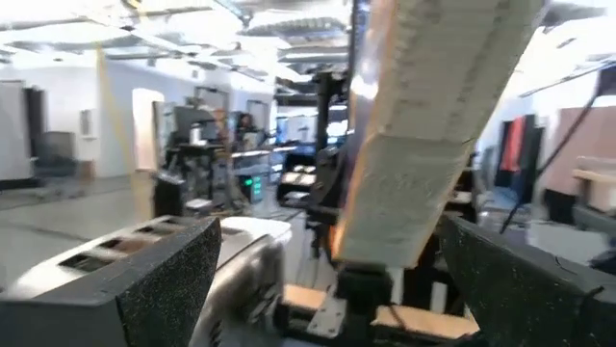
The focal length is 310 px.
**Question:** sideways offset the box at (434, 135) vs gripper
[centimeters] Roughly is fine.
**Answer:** 4 right

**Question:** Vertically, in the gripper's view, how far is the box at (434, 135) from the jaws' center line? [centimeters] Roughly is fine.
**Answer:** 3 up

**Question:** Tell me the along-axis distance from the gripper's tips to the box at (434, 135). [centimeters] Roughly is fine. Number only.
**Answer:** 3

